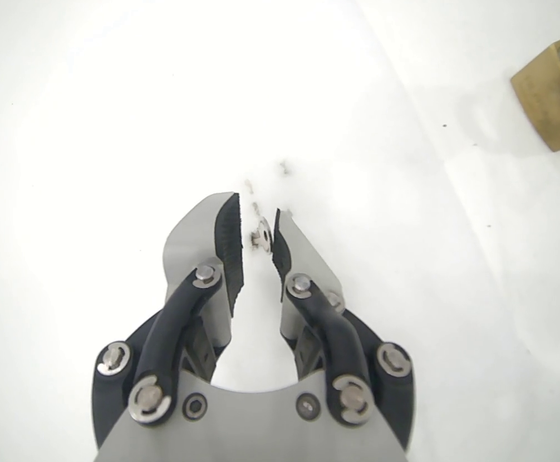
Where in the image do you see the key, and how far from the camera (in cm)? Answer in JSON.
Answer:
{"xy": [260, 235], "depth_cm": 16.2}

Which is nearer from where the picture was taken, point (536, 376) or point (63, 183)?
point (536, 376)

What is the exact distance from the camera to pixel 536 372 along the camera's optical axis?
5.42 inches

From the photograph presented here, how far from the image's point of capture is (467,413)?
14.2 centimetres

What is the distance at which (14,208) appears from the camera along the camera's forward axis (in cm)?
19.9

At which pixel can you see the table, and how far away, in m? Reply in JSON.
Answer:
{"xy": [89, 118], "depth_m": 0.185}

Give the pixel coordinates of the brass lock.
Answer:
(558, 100)

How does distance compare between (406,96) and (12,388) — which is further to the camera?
(12,388)

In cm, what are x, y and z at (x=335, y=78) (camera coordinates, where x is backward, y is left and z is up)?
(-15.5, -3.3, 9.0)

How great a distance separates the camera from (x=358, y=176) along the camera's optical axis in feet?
0.502

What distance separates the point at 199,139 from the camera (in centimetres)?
17.0

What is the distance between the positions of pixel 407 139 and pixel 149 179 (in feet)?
0.537

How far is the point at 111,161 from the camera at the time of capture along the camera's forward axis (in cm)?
18.2

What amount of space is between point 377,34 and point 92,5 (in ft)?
0.722

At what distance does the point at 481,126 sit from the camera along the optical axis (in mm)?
143

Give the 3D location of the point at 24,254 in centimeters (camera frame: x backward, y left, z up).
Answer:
(-19.7, 21.0, -2.0)

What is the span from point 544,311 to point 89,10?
364mm

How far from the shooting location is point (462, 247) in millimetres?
144

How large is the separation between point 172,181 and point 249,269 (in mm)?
79
